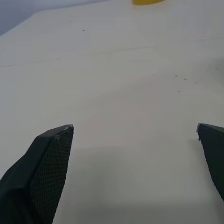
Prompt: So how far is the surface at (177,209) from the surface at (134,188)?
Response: 25 mm

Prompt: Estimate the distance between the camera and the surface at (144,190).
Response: 101 mm

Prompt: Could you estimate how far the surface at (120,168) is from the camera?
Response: 112 mm

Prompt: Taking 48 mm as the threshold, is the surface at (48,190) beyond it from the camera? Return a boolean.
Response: true

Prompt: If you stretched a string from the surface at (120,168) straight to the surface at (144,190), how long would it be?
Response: 19 mm

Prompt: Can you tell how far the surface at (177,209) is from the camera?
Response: 88 mm

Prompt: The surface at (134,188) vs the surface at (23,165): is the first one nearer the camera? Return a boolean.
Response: false

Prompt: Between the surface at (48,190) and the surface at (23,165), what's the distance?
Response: 14 mm

